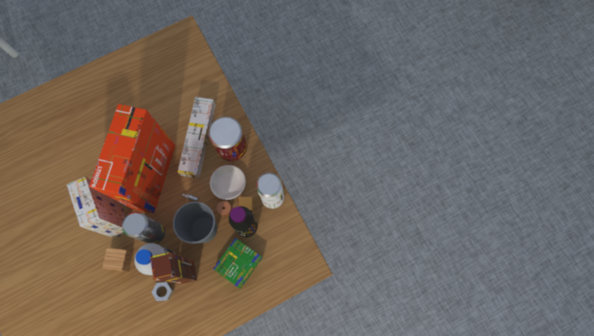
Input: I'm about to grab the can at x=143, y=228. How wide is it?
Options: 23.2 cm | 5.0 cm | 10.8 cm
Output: 5.0 cm
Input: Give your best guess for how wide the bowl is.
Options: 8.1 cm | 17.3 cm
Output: 8.1 cm
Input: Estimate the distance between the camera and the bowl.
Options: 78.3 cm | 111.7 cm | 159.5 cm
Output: 111.7 cm
